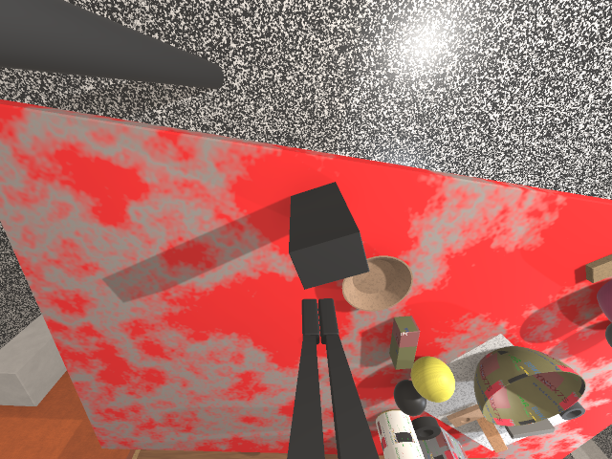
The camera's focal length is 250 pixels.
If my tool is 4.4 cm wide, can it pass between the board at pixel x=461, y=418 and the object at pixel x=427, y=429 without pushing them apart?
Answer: No
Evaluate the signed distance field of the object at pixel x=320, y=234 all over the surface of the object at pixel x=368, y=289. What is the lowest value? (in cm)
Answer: Roughly 6.8 cm
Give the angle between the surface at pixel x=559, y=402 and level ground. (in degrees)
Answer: Roughly 83°
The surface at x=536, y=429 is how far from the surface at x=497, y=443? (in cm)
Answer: Roughly 10.9 cm
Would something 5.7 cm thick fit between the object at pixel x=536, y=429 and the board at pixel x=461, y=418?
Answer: Yes
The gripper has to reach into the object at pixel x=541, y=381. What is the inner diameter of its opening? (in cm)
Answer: Roughly 16.1 cm
